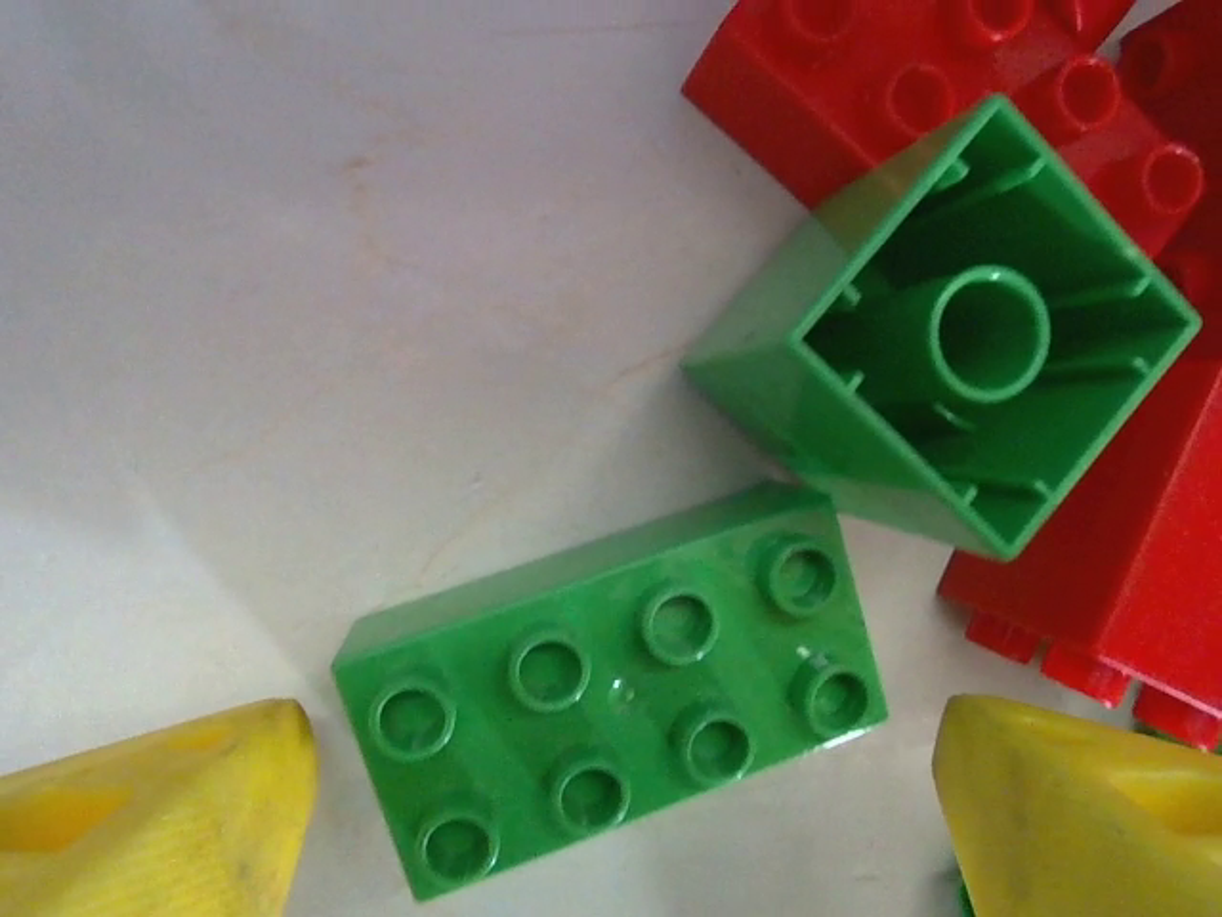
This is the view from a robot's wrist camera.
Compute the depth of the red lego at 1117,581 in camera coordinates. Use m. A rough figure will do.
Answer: 0.09 metres
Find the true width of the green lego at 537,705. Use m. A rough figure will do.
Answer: 0.03 metres
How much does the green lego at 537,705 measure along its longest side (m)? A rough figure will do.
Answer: 0.06 metres
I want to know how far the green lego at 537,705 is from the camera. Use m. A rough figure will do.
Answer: 0.08 metres
